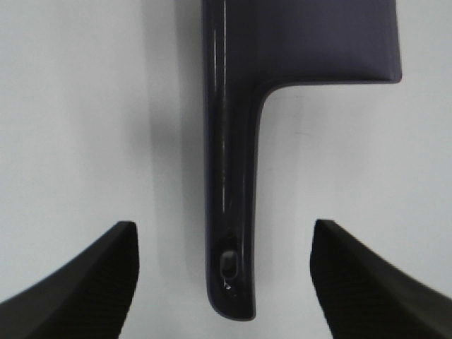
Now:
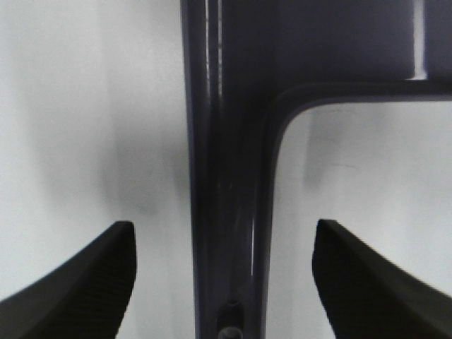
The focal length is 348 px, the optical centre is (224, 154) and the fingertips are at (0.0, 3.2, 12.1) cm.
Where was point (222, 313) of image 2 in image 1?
[222, 242]
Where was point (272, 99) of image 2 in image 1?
[254, 89]
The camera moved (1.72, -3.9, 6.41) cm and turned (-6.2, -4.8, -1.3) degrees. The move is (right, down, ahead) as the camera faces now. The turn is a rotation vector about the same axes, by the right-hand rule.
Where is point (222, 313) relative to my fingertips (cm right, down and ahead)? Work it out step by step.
Match in image 1: (222, 242)
Lens distortion: small
Corrected for the turn = (222, 242) rotated by (6.2, 4.8, 1.3) degrees = (249, 203)
Parallax in y = 203 - 313 = -110 px
Pixels from centre = 203 - 154 = 49 px
Depth = (focal length · move down - pixels from centre · move ahead) / parallax = (348 · (-3.9) - 49 · 6.41) / (-110) = (-1357.2 - 314.09) / (-110) = -1671.29 / (-110) = 15.2 cm
Right of the camera = (x - centre x) · depth / focal length = (222 - 224) · 15.2 / 348 = -0.1 cm
Down from the camera = (y - centre y) · depth / focal length = (313 - 154) · 15.2 / 348 = 6.9 cm
Offset = (right, down, depth) - fingertips = (-0.1, 6.9, 15.2) - (0.0, 3.2, 12.1) = (-0.1, 3.7, 3.1) cm
Between the fingers? no
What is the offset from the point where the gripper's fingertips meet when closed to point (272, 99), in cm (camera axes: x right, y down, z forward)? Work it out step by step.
Match in image 1: (254, 89)
Lens distortion: small
Corrected for the turn = (254, 89) rotated by (6.2, 4.8, 1.3) degrees = (287, 49)
Parallax in y = 49 - 99 = -50 px
Pixels from centre = 49 - 154 = -105 px
Depth = (focal length · move down - pixels from centre · move ahead) / parallax = (348 · (-3.9) - (-105) · 6.41) / (-50) = (-1357.2 - (-673.05)) / (-50) = -684.15 / (-50) = 13.7 cm
Right of the camera = (x - centre x) · depth / focal length = (272 - 224) · 13.7 / 348 = 1.9 cm
Down from the camera = (y - centre y) · depth / focal length = (99 - 154) · 13.7 / 348 = -2.2 cm
Offset = (right, down, depth) - fingertips = (1.9, -2.2, 13.7) - (0.0, 3.2, 12.1) = (1.9, -5.4, 1.6) cm
Between the fingers? no
